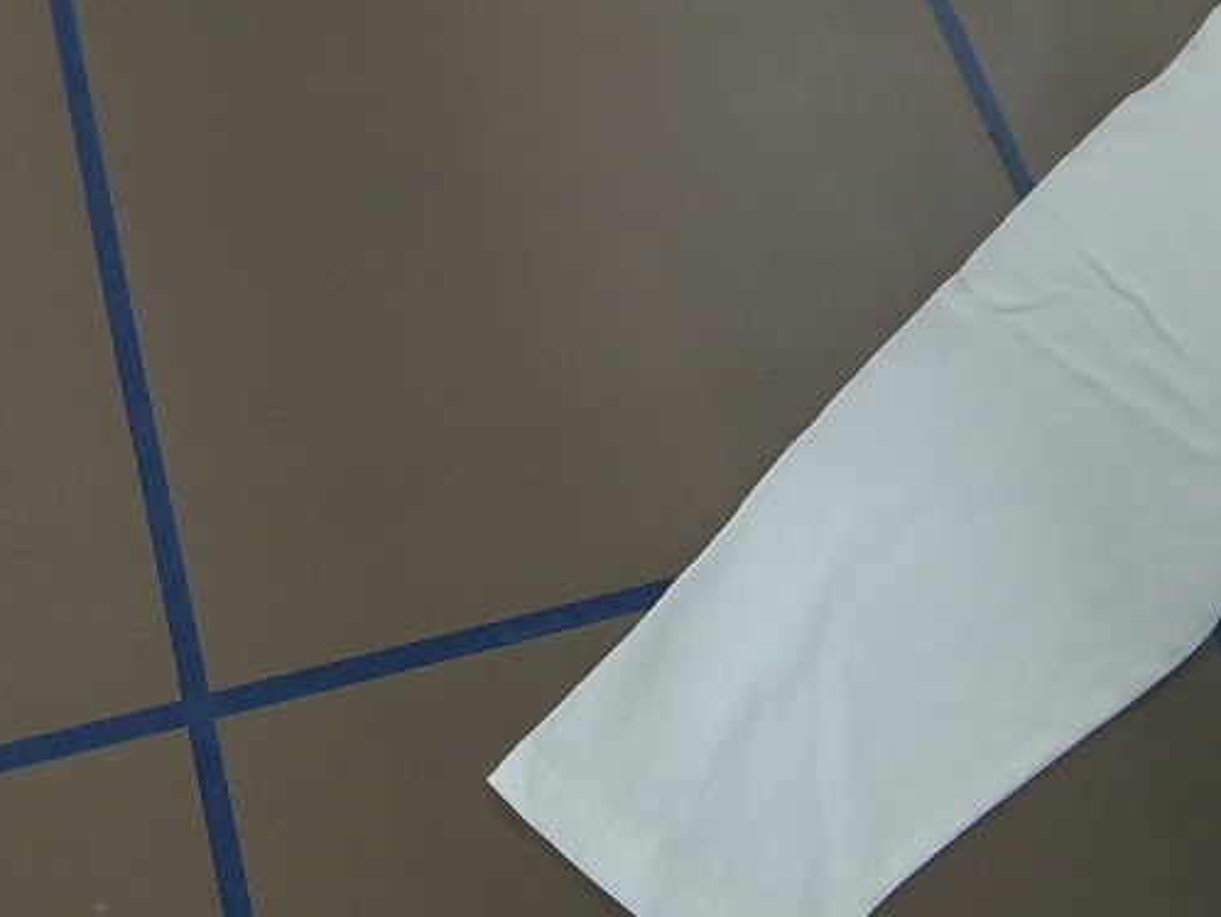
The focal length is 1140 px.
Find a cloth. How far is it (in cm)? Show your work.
Location: (1018, 518)
Edges: (868, 366), (1177, 664)
Size in the image = sqrt((1177 - 868)^2 + (664 - 366)^2) = 429 px
Physical size: about 16.8 cm
Distance = focal length * physical size / size in the image = 1140 * 16.8 / 429 = 44.6 cm
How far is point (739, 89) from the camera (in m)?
0.518
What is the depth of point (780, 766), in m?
0.427
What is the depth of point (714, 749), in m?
0.426
